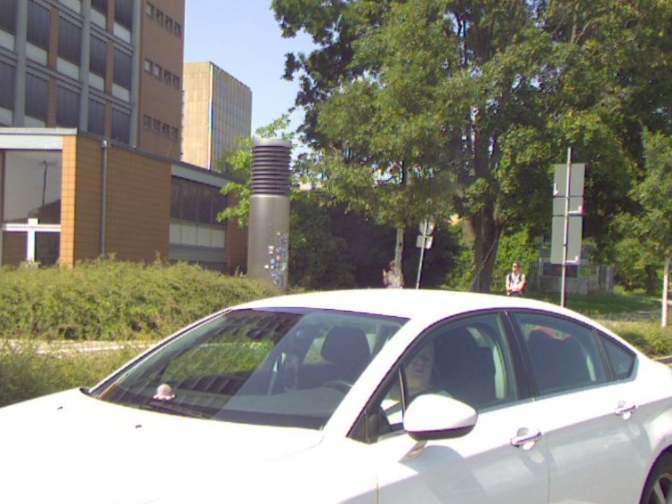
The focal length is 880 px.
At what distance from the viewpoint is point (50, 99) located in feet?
149

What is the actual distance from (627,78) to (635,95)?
2.00 metres

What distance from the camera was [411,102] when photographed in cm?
1332

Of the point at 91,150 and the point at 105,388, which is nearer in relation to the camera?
the point at 105,388

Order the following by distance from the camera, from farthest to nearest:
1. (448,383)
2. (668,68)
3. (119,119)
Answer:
(119,119) > (668,68) > (448,383)

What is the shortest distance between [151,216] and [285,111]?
22.8 ft

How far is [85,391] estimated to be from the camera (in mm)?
3998

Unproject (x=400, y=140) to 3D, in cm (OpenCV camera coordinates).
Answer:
(87, -152, 1291)

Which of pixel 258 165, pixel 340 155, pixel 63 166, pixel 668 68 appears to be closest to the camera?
pixel 340 155

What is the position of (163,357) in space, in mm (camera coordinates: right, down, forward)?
(-842, 494, 4213)

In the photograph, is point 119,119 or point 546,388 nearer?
point 546,388

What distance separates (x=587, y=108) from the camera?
1352 inches

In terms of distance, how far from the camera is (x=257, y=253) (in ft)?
65.6

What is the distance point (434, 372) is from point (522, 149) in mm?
27812

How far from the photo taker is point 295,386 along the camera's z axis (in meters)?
4.87

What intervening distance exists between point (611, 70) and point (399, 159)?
2313 centimetres

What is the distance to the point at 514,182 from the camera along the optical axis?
33.9 m

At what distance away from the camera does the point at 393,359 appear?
3.40m

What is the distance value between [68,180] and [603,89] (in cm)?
1847

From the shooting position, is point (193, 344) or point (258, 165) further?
point (258, 165)

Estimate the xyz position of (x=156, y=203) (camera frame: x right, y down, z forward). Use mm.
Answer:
(-6047, -1588, 29159)

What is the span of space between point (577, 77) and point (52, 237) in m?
18.4

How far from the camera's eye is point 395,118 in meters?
12.9
